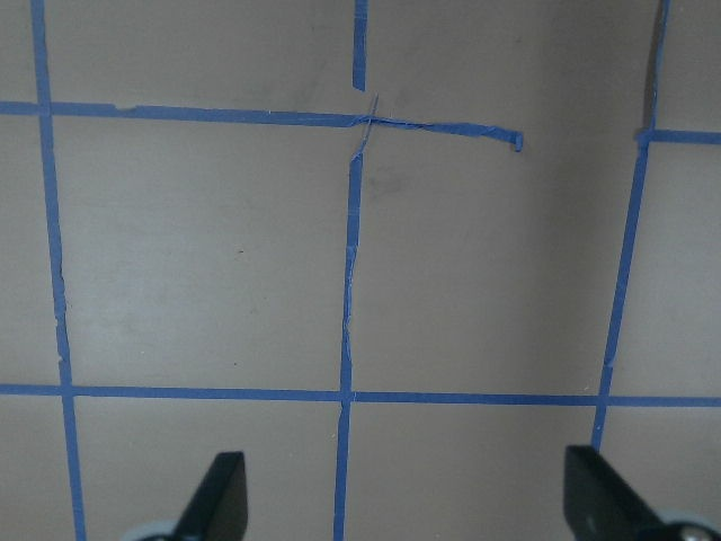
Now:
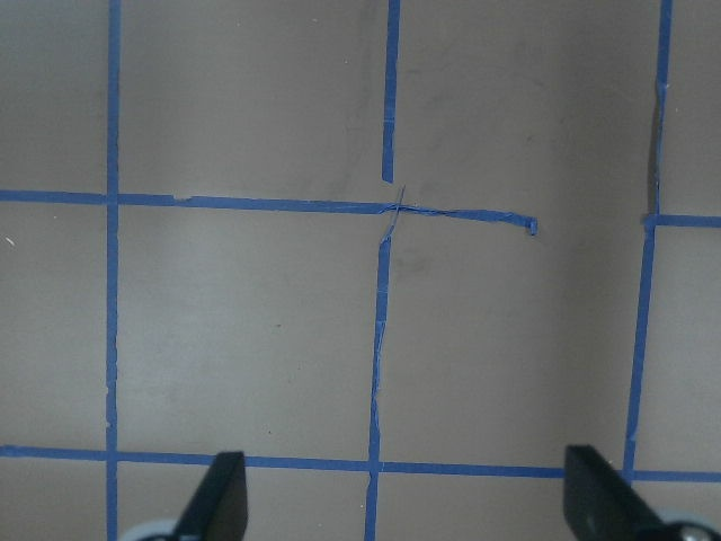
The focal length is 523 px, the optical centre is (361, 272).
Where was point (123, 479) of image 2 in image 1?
[81, 414]
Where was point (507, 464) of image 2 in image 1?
[482, 392]
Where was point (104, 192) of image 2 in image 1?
[34, 100]
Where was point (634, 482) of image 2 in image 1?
[609, 408]
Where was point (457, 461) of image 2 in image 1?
[432, 390]
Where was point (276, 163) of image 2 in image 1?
[232, 67]
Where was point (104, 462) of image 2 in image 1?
[59, 397]
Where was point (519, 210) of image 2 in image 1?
[504, 123]
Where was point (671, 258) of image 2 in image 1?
[663, 178]
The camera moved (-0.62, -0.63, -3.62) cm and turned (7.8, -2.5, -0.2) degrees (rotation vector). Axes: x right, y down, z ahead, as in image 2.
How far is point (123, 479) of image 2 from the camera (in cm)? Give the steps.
Same point in image 1: (81, 414)
Lens distortion: small
Without the rotation = (81, 414) rotated by (-7.8, 2.5, 0.2) degrees = (97, 489)
Parallax in x = 97 - 123 = -26 px
Pixels from centre = 97 - 361 = -264 px
Depth = (focal length · move right - pixels from centre · move ahead) / parallax = (523 · (-0.62) - (-264) · (-3.62)) / (-26) = (-324.26 - 955.68) / (-26) = -1279.94 / (-26) = 49.2 cm
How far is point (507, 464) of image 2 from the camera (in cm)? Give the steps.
Same point in image 1: (482, 392)
Lens distortion: small
Without the rotation = (482, 392) rotated by (-7.8, 2.5, 0.2) degrees = (511, 472)
Parallax in y = 472 - 464 = 8 px, too small to triangulate
Estimated depth ≈ 48.8 cm
